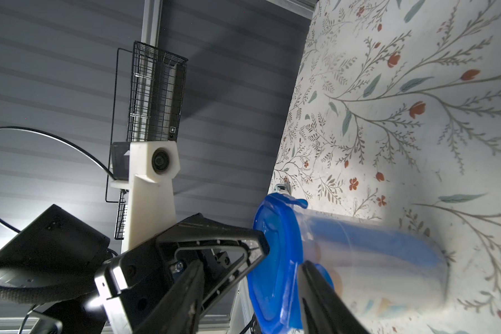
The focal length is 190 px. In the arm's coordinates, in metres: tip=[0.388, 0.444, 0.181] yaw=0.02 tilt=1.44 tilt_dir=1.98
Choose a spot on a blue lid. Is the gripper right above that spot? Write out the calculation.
Blue lid: at (273, 293)
Going straight down, the gripper lands at: (472, 292)
Offset right in the picture ≈ -0.031 m
Offset up in the picture ≈ -0.004 m
Picture right, in the arm's axes = (cos(yaw), sin(yaw)) = (cos(0.02), sin(0.02)) = (1.000, 0.020)
Picture up, in the arm's axes = (-sin(yaw), cos(yaw)) = (-0.020, 1.000)
Move = offset right × picture right + offset up × picture up = -0.031 × (1.000, 0.020) + (-0.004) × (-0.020, 1.000) = (-0.031, -0.005) m
Target = tip + move = (0.388, 0.444) + (-0.031, -0.005) = (0.357, 0.439) m
Length of the move = √((-0.031)² + (-0.005)²) = 0.031 m
Lined up (within 0.02 m)? 0.031 ≥ 0.02, so no
